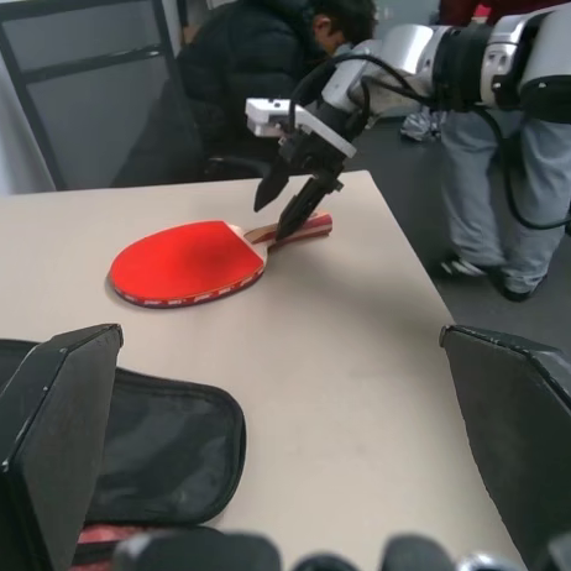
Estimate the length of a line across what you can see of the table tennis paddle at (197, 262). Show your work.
Real size ≈ 23.6 cm
Edges: (110, 284), (330, 229)
Apparent size = sqrt((330 - 110)^2 + (284 - 229)^2) = 227 px
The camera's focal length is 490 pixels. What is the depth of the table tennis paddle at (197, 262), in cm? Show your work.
Depth = focal length * real size / apparent size = 490 * 23.6 / 227 = 50.9 cm
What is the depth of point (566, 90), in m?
0.31
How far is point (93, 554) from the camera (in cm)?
24.6
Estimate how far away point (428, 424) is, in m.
0.32
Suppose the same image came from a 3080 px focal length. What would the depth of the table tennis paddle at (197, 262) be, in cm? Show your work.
Depth = focal length * real size / apparent size = 3080 * 23.6 / 227 = 320.2 cm
